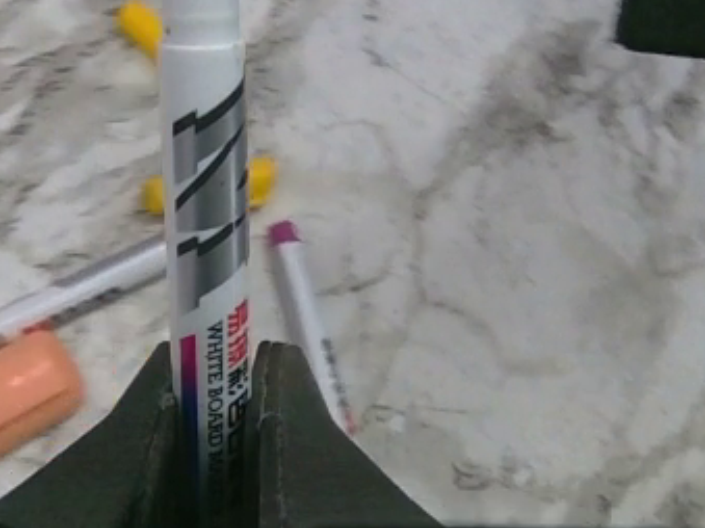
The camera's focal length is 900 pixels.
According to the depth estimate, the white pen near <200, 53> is 9.5 cm from the camera.
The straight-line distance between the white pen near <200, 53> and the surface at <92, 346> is 16.9 cm.
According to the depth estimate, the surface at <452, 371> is 29.4 cm from the camera.
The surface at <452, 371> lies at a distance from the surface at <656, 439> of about 7.9 cm.
